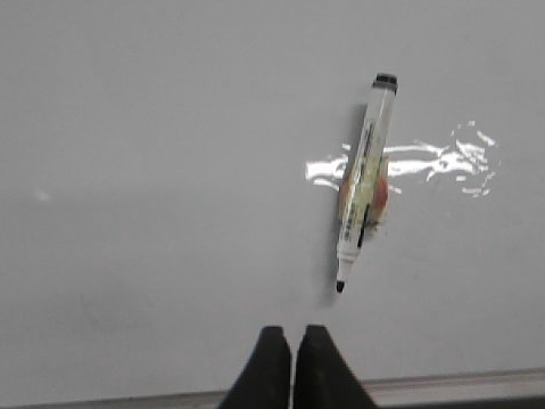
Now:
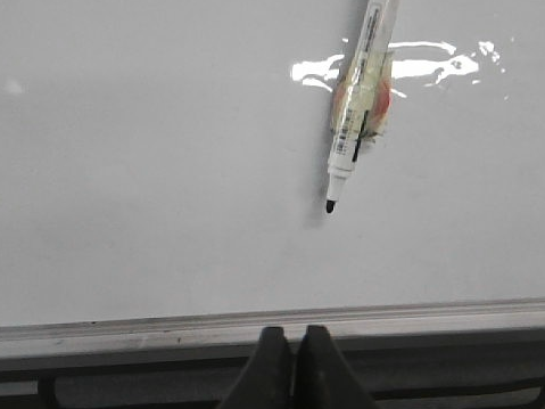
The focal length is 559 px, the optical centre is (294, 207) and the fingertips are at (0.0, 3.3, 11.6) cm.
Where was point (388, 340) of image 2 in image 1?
out of view
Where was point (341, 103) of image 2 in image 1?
[346, 199]
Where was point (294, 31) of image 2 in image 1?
[304, 140]
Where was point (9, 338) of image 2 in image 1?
out of view
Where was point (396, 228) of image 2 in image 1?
[400, 306]
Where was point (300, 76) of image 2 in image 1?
[312, 175]
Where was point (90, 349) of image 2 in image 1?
out of view
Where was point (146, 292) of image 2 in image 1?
[177, 368]
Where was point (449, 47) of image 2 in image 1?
[437, 150]
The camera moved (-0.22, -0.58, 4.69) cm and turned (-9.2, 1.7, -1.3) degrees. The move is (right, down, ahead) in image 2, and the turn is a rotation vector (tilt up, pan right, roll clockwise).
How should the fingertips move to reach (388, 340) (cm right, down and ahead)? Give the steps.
Same point in image 1: out of view, so can't triangulate
Estimated depth ≈ 33.7 cm
Right of the camera = (x - centre x) * depth / focal length = (388 - 294) * 33.7 / 559 = 5.7 cm
Down from the camera = (y - centre y) * depth / focal length = (340 - 207) * 33.7 / 559 = 8.0 cm
Offset = (right, down, depth) - fingertips = (5.7, 8.0, 33.7) - (0.0, 3.3, 11.6) = (5.7, 4.7, 22.1) cm
Between the fingers? no
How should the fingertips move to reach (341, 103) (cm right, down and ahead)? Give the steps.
Same point in image 1: (346, 199)
Lens distortion: small
Corrected for the turn = (346, 199) rotated by (9.2, -1.7, 1.3) degrees = (331, 109)
Shift in x = 331 - 341 = -10 px
Pixels from centre = 331 - 294 = 37 px
Depth = (focal length * move right - pixels from centre * move ahead) / shift = (559 * (-0.22) - 37 * 4.69) / (-10) = (-122.98 - 173.53) / (-10) = -296.51 / (-10) = 29.7 cm
Right of the camera = (x - centre x) * depth / focal length = (341 - 294) * 29.7 / 559 = 2.5 cm
Down from the camera = (y - centre y) * depth / focal length = (103 - 207) * 29.7 / 559 = -5.5 cm
Offset = (right, down, depth) - fingertips = (2.5, -5.5, 29.7) - (0.0, 3.3, 11.6) = (2.5, -8.8, 18.1) cm
Between the fingers? no
